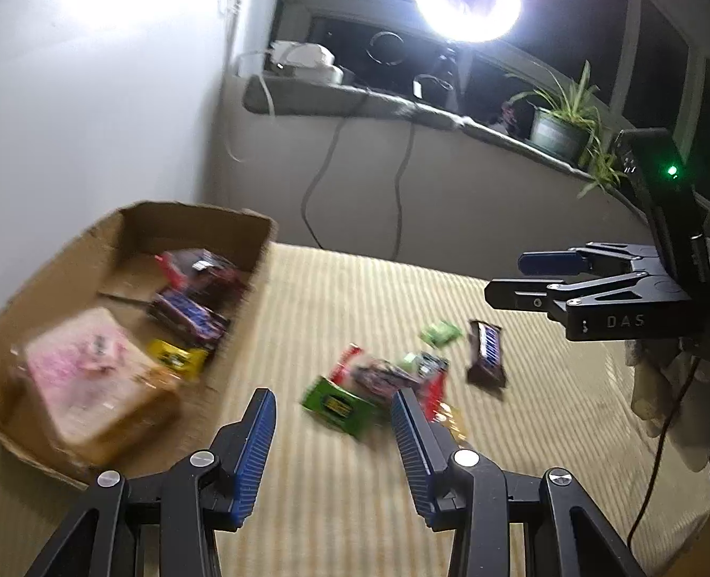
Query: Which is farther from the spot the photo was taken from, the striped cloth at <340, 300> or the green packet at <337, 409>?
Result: the striped cloth
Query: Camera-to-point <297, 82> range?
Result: 0.520 m
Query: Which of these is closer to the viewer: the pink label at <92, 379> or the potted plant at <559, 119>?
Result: the pink label
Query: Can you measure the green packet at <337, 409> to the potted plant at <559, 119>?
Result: 0.806 m
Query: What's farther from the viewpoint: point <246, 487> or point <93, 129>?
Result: point <93, 129>
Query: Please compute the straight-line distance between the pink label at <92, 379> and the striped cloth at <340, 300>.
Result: 0.227 m
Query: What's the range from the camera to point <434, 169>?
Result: 0.622 m
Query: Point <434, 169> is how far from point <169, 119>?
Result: 0.492 m
